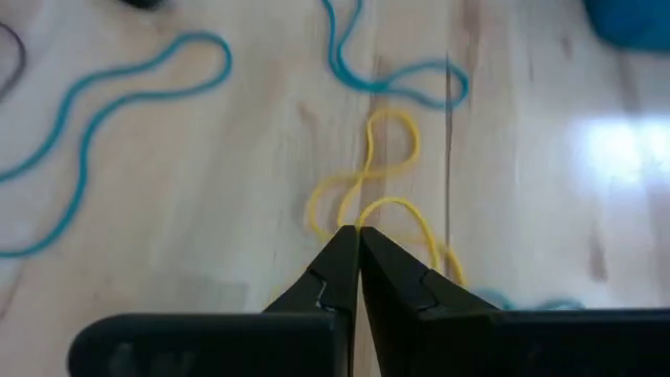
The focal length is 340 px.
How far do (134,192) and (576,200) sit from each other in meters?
0.22

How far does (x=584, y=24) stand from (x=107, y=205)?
30.9 centimetres

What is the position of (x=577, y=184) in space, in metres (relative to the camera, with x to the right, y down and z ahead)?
(0.135, -0.001, 0.187)

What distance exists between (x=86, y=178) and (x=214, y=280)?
0.07 m

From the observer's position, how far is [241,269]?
146mm

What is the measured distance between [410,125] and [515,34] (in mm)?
108

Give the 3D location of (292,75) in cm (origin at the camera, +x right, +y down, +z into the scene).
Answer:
(-2.2, -5.9, 18.3)

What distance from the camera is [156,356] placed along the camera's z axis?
0.03 metres

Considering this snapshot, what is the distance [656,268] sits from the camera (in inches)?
6.96

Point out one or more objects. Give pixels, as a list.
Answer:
- yellow band (393, 136)

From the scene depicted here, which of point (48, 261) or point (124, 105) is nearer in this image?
point (48, 261)

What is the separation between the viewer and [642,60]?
0.23m

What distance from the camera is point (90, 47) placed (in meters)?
0.17

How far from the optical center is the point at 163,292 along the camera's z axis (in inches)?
5.45

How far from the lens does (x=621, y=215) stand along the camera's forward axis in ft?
0.61

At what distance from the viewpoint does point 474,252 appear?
0.17 metres

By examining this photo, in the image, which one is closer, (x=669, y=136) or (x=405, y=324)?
(x=405, y=324)

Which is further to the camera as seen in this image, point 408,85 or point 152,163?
point 408,85
